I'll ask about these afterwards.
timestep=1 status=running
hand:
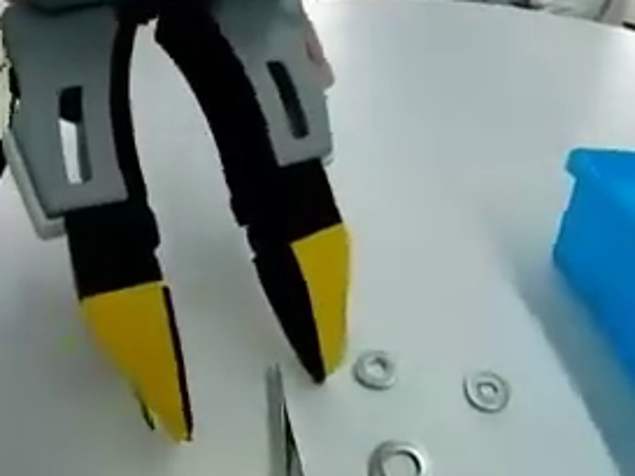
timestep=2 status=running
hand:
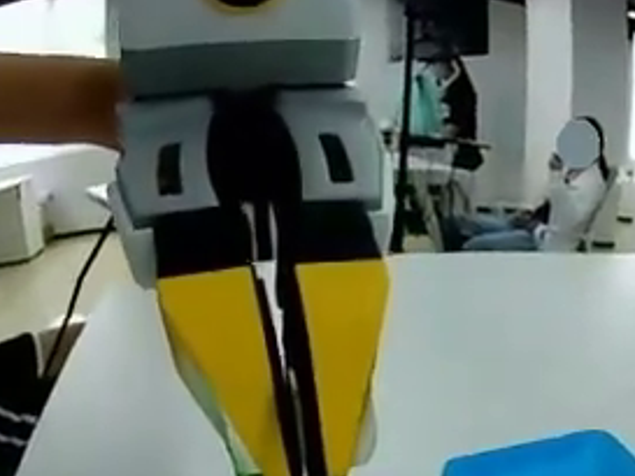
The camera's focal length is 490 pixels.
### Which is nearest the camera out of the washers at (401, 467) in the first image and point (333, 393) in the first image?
the washers at (401, 467) in the first image

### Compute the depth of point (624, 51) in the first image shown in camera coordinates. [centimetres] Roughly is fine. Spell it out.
fifty-seven centimetres

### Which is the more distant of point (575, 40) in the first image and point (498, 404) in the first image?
point (575, 40) in the first image

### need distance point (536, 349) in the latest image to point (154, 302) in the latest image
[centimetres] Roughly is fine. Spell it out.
forty-seven centimetres

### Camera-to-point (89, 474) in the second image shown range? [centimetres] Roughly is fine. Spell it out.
twenty-nine centimetres

